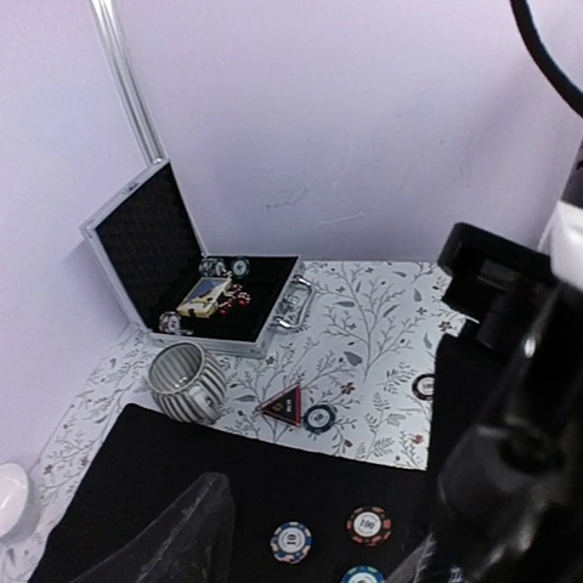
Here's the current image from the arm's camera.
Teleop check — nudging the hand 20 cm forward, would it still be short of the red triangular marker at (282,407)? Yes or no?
Yes.
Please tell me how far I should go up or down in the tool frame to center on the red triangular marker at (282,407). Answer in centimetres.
down by 26.6
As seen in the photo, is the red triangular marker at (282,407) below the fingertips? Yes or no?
No.
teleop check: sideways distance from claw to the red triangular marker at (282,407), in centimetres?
left by 9.1
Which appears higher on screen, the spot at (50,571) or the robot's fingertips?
The robot's fingertips.
